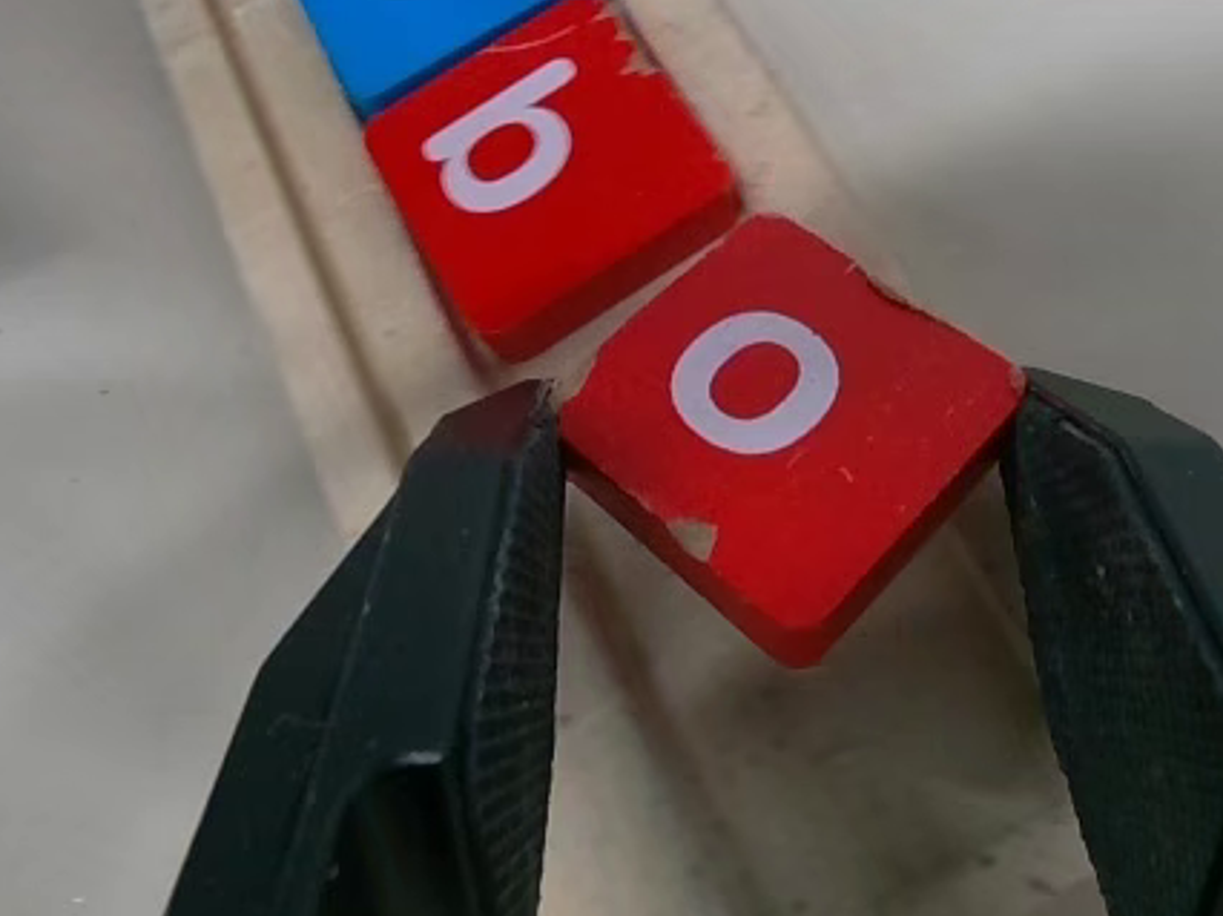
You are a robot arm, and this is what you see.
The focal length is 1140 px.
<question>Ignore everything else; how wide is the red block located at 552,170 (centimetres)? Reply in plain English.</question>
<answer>Roughly 3.1 centimetres.</answer>
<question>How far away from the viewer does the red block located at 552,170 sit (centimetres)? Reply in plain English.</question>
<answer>Depth: 11.8 centimetres.</answer>
